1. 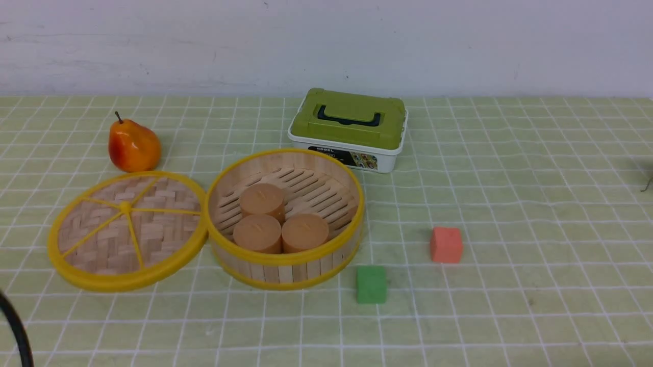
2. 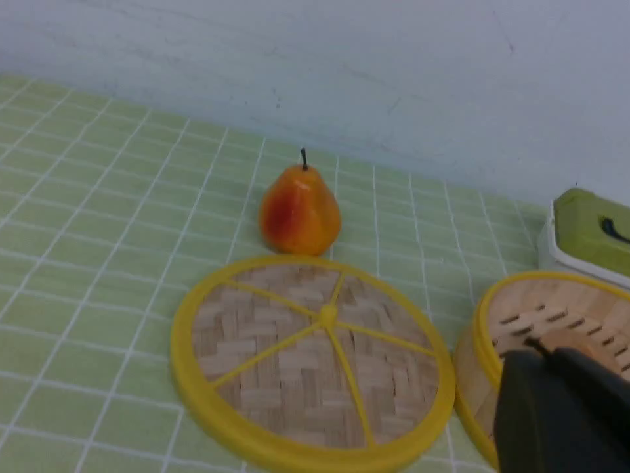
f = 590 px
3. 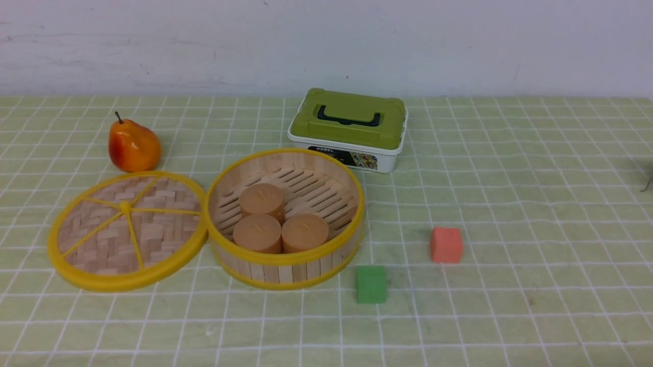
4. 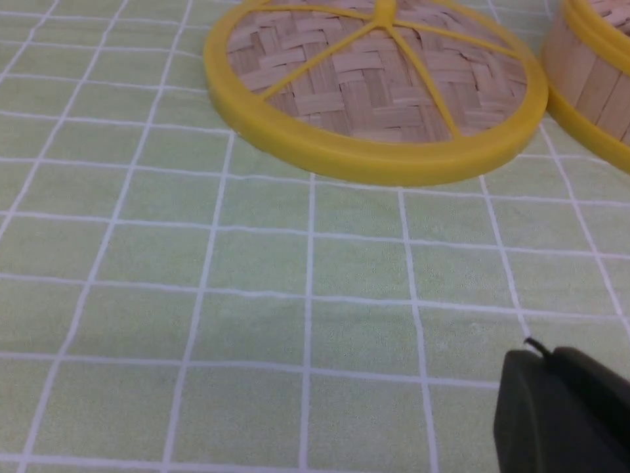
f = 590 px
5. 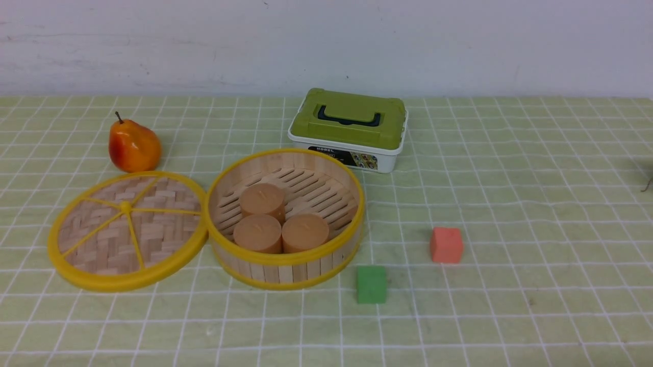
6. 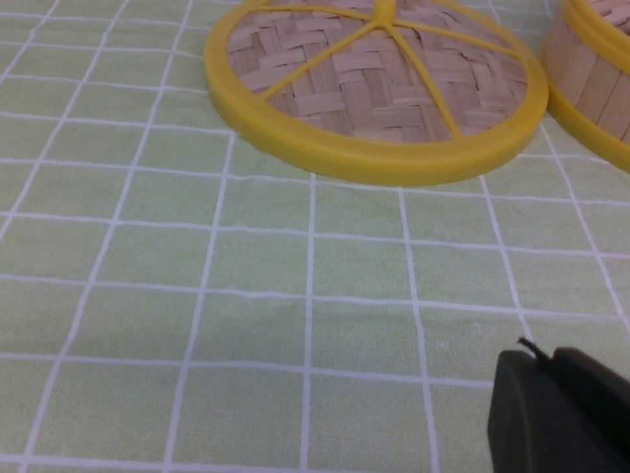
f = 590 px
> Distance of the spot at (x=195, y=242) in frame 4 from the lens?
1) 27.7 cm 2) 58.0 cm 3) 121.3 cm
1) 27.7 cm
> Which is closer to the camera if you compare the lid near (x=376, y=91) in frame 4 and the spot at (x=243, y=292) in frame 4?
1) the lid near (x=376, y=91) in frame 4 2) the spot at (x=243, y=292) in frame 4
2) the spot at (x=243, y=292) in frame 4
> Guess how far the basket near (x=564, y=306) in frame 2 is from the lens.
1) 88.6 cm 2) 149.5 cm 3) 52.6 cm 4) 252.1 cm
3) 52.6 cm
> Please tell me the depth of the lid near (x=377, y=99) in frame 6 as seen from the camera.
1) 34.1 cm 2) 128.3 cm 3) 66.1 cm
1) 34.1 cm
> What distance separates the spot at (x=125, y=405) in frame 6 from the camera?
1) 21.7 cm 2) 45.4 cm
1) 21.7 cm
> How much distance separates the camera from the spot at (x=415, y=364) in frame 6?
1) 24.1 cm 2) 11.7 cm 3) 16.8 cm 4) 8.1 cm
1) 24.1 cm
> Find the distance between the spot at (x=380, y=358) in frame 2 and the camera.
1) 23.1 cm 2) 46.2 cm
2) 46.2 cm
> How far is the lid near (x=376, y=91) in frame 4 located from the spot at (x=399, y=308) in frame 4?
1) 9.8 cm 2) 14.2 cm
2) 14.2 cm
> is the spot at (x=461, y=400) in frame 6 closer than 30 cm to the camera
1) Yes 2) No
1) Yes
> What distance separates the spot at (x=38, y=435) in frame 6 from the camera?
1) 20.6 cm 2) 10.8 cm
1) 20.6 cm
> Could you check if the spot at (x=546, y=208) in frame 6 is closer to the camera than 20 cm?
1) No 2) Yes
1) No
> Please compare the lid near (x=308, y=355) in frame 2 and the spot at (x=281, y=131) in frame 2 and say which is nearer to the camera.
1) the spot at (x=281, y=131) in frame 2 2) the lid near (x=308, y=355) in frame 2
2) the lid near (x=308, y=355) in frame 2
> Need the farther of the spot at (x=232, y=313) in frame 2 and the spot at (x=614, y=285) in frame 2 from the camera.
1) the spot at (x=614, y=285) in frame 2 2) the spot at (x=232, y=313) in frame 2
1) the spot at (x=614, y=285) in frame 2
